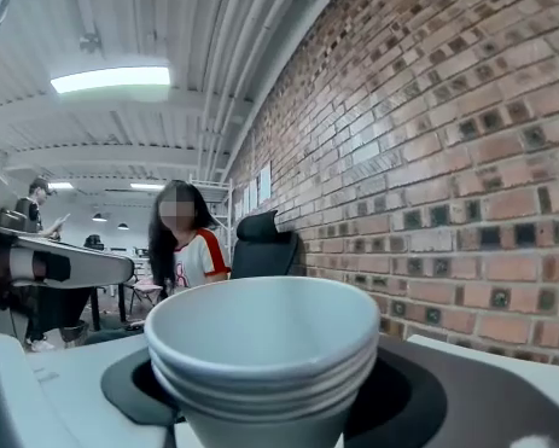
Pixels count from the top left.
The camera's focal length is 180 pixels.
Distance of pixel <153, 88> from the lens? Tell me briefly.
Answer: Looking through the camera, pixel <153, 88> is about 1.57 m away.
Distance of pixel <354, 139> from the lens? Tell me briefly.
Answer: Looking through the camera, pixel <354, 139> is about 0.59 m away.
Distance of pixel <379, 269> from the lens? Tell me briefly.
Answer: Looking through the camera, pixel <379, 269> is about 0.48 m away.
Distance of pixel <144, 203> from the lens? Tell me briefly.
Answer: Looking through the camera, pixel <144, 203> is about 3.51 m away.
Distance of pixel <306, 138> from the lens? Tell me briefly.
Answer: Looking through the camera, pixel <306, 138> is about 0.87 m away.
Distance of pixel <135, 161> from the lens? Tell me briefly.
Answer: Looking through the camera, pixel <135, 161> is about 2.70 m away.
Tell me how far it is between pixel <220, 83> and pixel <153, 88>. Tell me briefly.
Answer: The straight-line distance between pixel <220, 83> and pixel <153, 88> is 0.81 m.
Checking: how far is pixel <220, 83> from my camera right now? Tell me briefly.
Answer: In this image, the depth of pixel <220, 83> is roughly 1.67 m.
